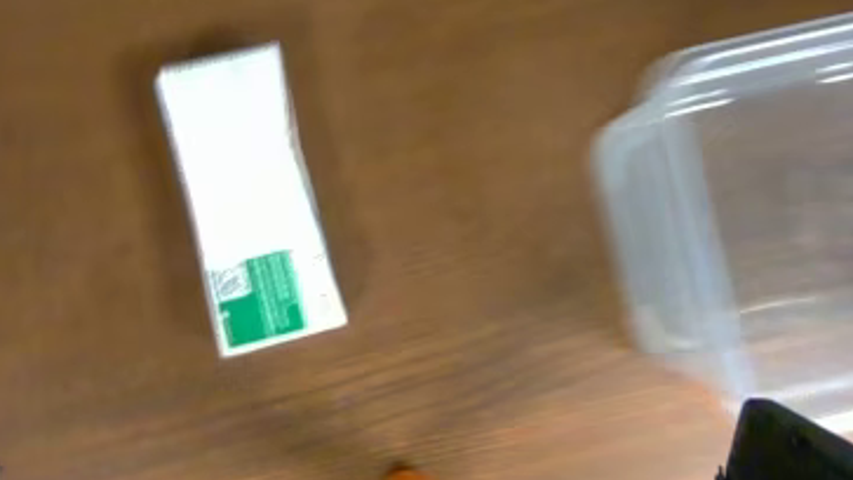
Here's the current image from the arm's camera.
Query: Determine the physical width of the green-and-white box. No need to be exact. Reply in plain English.
Result: Looks like 5cm.
Query: I'm curious how long the green-and-white box is. No need to be exact. Reply in plain English.
Result: My estimate is 12cm.
Query: What's the z-distance of the green-and-white box from the camera? No need to be exact. Reply in plain English.
Result: Looks like 32cm.
